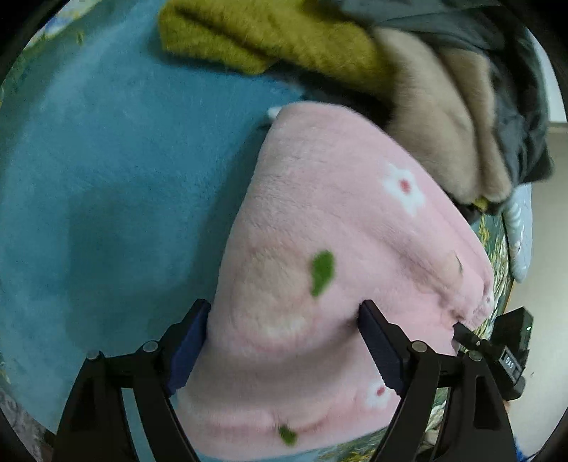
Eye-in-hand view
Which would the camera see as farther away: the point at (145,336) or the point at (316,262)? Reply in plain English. Comparing the point at (316,262) and the point at (145,336), the more distant object is the point at (145,336).
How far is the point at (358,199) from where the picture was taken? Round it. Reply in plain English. As far as I can tell, the point at (358,199) is 4 in from the camera.
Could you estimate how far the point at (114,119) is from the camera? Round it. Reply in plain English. From the lens, the point at (114,119) is about 4 in away.
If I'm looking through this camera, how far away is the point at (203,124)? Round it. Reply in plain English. Seen from the camera, the point at (203,124) lies at a depth of 5 in.
